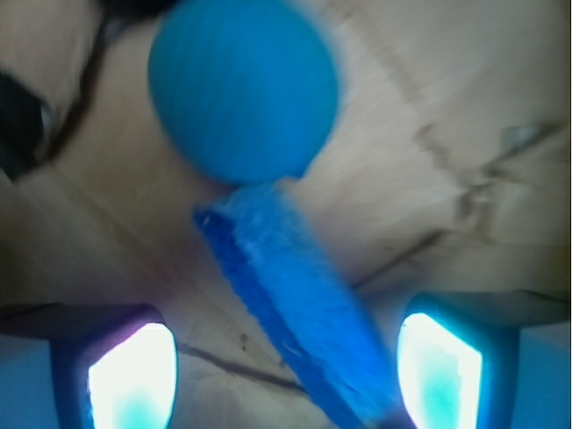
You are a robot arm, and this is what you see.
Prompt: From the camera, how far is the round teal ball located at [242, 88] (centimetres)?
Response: 5.4

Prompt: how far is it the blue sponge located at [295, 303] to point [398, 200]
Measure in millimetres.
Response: 49

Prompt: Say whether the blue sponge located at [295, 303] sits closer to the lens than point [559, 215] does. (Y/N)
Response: Y

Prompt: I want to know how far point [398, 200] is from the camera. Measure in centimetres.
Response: 9.0

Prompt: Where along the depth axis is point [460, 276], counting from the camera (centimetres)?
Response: 9.7

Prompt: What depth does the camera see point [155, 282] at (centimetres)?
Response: 8.9

